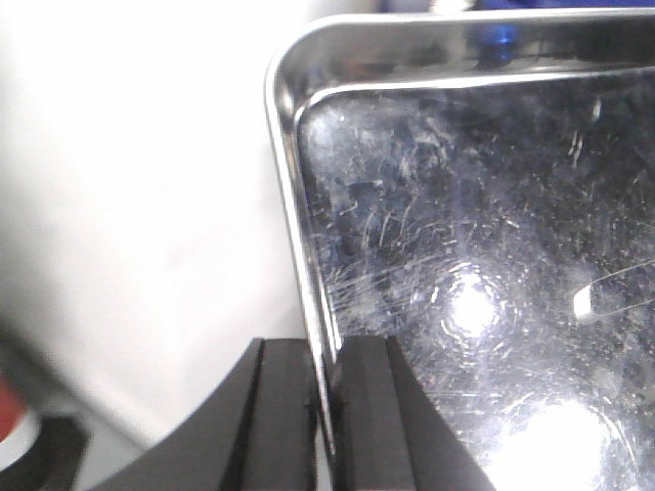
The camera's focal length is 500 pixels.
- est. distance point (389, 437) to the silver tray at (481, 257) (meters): 0.087
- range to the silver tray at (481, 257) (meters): 0.151
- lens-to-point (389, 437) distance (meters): 0.076
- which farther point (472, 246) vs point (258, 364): point (472, 246)
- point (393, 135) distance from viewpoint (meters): 0.159
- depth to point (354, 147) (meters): 0.156
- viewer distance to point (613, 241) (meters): 0.158
